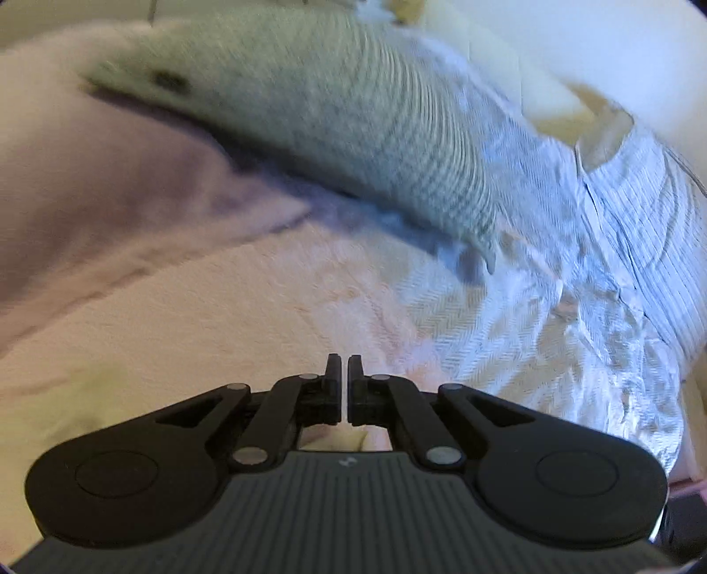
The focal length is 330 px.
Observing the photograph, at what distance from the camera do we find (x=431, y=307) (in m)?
0.303

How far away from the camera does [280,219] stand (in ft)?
0.930

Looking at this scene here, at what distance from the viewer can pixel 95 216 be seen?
178 mm

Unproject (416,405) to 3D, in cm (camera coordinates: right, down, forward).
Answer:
(1.8, 3.0, 8.7)

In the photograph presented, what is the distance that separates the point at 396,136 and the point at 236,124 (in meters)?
0.129

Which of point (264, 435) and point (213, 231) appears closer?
point (264, 435)

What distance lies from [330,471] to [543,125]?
965mm

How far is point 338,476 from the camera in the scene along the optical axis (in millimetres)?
57

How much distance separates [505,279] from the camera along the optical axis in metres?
0.371

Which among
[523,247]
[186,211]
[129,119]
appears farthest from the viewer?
[523,247]

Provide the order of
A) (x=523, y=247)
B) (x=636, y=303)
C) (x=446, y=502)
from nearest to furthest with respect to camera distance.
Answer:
1. (x=446, y=502)
2. (x=523, y=247)
3. (x=636, y=303)

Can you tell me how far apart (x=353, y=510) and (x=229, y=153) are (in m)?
0.258

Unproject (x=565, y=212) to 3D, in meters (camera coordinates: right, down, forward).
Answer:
(0.418, -0.165, 0.539)

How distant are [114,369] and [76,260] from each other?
0.087 metres

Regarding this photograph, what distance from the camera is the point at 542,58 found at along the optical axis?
0.665 metres

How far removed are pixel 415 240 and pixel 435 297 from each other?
0.064 m

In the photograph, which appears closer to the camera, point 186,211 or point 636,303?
point 186,211

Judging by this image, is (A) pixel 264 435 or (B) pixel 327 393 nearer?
(A) pixel 264 435

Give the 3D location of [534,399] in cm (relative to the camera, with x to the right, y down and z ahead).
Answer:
(18.8, 10.7, 29.4)

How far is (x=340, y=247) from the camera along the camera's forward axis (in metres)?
0.296

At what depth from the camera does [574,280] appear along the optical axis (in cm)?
46.8

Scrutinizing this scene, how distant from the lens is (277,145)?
0.232 metres

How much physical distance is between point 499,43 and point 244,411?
109.6 cm
